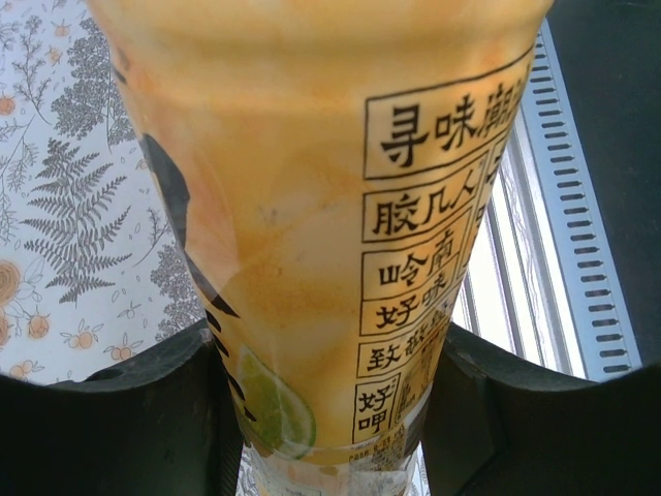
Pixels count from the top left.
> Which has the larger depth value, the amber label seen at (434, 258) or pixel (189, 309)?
Pixel (189, 309).
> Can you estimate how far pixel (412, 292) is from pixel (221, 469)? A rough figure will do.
~7cm.
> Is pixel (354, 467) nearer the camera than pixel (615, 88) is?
Yes.
